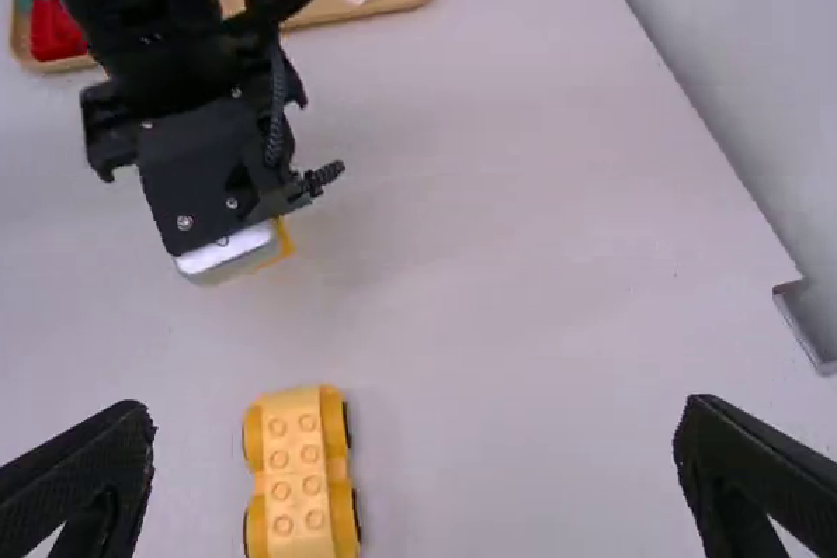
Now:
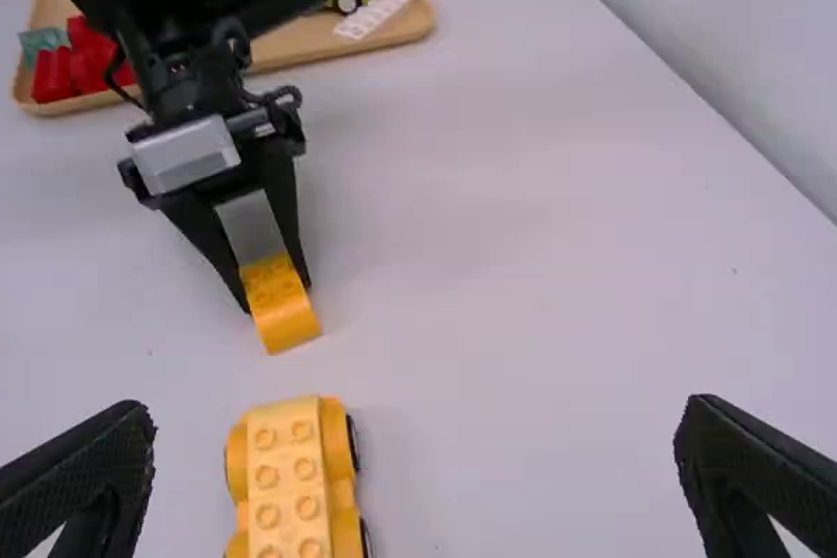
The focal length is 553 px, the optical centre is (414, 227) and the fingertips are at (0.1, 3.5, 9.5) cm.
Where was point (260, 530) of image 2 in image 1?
[275, 502]
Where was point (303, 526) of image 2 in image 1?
[309, 500]
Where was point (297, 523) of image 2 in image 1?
[303, 497]
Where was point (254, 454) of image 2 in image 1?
[268, 439]
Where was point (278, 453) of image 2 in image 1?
[288, 440]
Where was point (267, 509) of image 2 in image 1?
[280, 485]
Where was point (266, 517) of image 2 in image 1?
[279, 492]
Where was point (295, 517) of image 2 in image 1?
[302, 493]
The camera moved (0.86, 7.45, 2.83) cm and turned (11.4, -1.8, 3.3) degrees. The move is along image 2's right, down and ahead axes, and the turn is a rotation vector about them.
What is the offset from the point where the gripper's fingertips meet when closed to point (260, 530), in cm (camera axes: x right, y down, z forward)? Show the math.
Same point in image 1: (275, 502)
Lens distortion: small
Without the rotation = (275, 502) rotated by (-11.4, 1.8, -3.3) degrees = (297, 662)
Shift in y = 662 - 530 = 132 px
Pixels from centre = 662 - 227 = 435 px
Depth = (focal length · move down - pixels from centre · move ahead) / shift = (553 · 7.45 - 435 · 2.83) / 132 = (4119.85 - 1231.05) / 132 = 2888.8 / 132 = 21.9 cm
Right of the camera ≈ -6.2 cm
Down from the camera ≈ 12.2 cm
From the fingertips = (right, down, depth) - fingertips = (-6.2, 12.2, 21.9) - (0.1, 3.5, 9.5) = (-6.3, 8.7, 12.4) cm
Would the fingertips close on that exact spot? no
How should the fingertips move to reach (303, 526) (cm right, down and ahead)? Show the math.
Same point in image 1: (309, 500)
Lens distortion: small
Without the rotation = (309, 500) rotated by (-11.4, 1.8, -3.3) degrees = (335, 658)
Shift in y = 658 - 526 = 132 px
Pixels from centre = 658 - 227 = 431 px
Depth = (focal length · move down - pixels from centre · move ahead) / shift = (553 · 7.45 - 431 · 2.83) / 132 = (4119.85 - 1219.73) / 132 = 2900.12 / 132 = 22.0 cm
Right of the camera = (x - centre x) · depth / focal length = (303 - 414) · 22.0 / 553 = -4.4 cm
Down from the camera = (y - centre y) · depth / focal length = (526 - 227) · 22.0 / 553 = 11.9 cm
From the fingertips = (right, down, depth) - fingertips = (-4.4, 11.9, 22.0) - (0.1, 3.5, 9.5) = (-4.5, 8.4, 12.5) cm
Would the fingertips close on that exact spot? no
